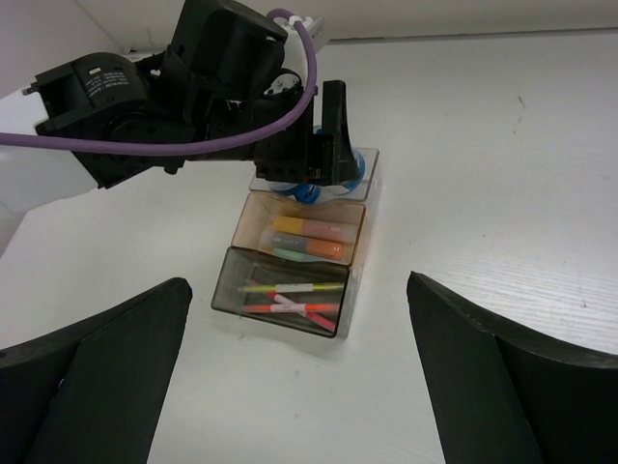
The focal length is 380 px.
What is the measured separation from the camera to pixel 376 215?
0.509m

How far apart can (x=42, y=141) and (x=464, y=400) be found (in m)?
0.249

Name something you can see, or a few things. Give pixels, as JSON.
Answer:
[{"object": "clear organizer", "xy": [223, 280]}]

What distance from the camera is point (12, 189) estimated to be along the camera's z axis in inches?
9.15

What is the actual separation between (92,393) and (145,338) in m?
0.027

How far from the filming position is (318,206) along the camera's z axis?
48.3 centimetres

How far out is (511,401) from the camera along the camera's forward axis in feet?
0.236

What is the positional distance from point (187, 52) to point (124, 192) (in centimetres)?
49.2

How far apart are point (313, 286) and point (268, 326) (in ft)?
0.261

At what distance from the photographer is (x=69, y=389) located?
0.076 metres

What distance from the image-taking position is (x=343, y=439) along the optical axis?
16.26 inches

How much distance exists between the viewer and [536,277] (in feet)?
1.374

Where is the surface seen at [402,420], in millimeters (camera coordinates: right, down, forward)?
(97, 197, 404)

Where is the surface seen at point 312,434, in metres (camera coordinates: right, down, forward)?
(0.002, 0.223, 0.425)

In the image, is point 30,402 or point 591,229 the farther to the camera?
point 591,229

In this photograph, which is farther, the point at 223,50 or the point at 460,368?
the point at 223,50

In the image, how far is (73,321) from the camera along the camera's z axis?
0.591m
